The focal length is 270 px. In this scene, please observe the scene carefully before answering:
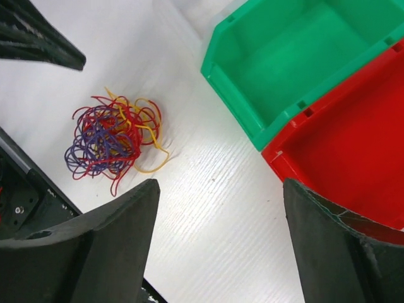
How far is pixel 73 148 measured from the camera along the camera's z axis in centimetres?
33.8

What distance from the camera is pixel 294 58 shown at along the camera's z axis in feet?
1.040

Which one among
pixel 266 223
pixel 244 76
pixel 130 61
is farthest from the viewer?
pixel 130 61

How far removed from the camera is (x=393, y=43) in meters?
0.215

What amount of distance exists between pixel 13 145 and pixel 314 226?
1.595 feet

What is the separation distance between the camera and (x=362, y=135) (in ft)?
0.926

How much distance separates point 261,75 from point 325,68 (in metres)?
0.074

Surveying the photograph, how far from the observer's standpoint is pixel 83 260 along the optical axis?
7.3 cm

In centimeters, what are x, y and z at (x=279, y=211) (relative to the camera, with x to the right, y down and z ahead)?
(8.8, 6.8, 30.2)

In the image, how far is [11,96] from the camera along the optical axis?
1.519ft

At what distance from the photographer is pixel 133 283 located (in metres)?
0.111

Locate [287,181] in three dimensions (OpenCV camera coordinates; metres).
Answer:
(0.045, 0.016, 0.140)

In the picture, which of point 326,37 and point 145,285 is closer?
point 326,37

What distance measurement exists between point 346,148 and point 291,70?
112 mm

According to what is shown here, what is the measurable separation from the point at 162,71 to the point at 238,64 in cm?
10.8

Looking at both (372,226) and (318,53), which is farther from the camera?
(318,53)

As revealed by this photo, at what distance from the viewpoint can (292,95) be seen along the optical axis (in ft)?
1.023
